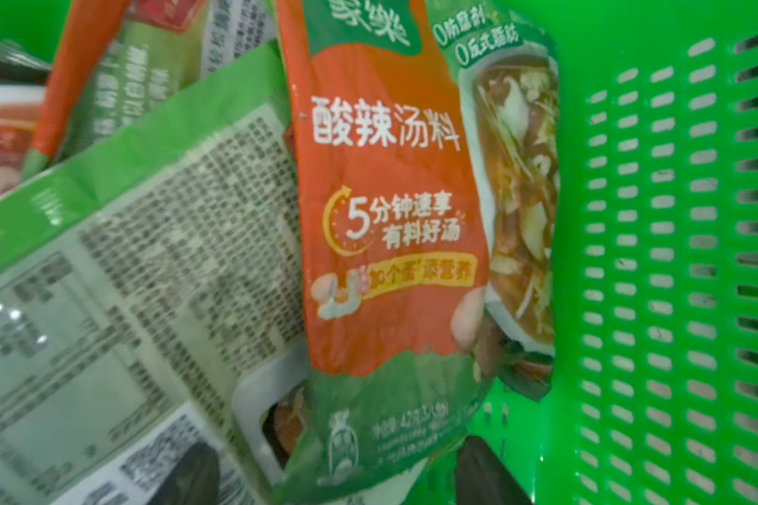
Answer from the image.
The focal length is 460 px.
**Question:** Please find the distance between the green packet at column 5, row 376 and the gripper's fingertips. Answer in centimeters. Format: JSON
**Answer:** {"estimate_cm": 6.3}

